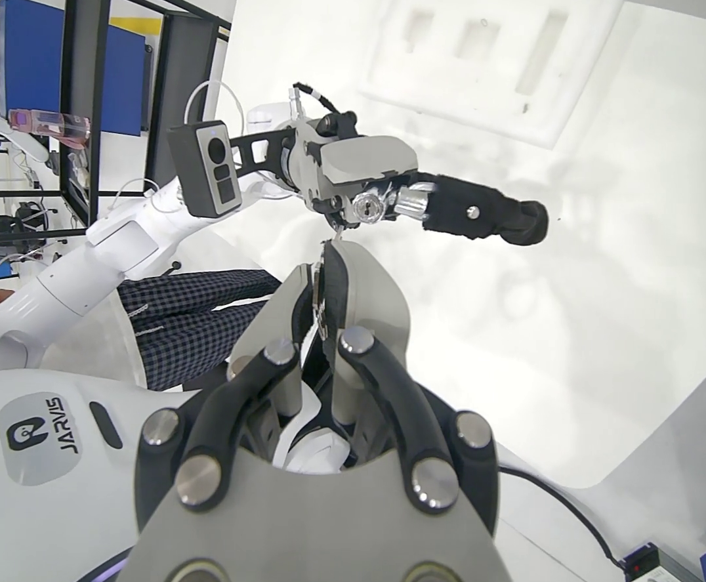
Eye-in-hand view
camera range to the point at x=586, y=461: 47.2cm.
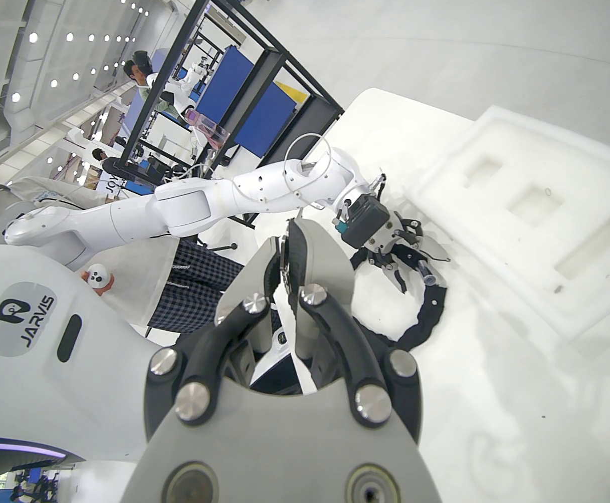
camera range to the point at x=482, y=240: 34.3cm.
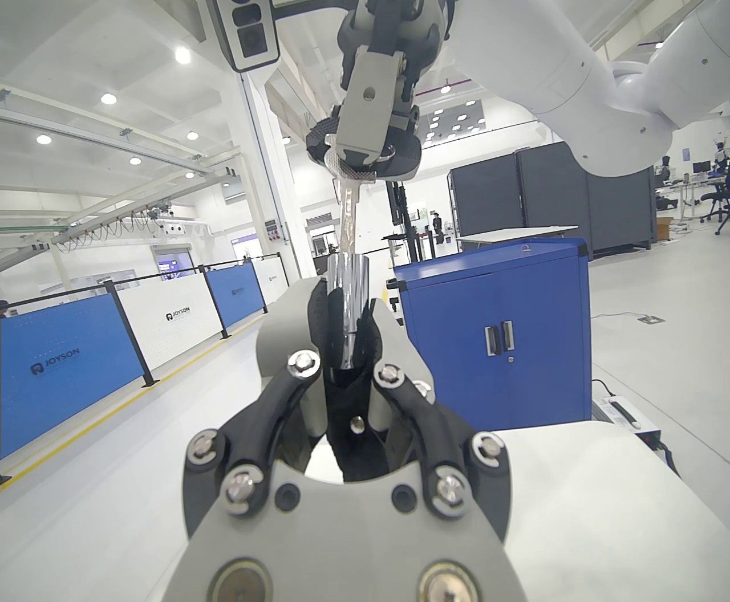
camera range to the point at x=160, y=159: 475.9cm.
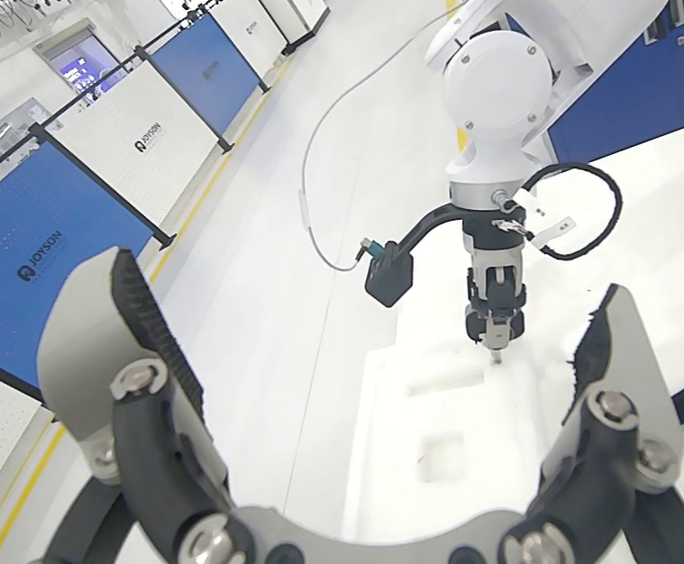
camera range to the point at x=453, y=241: 66.8cm.
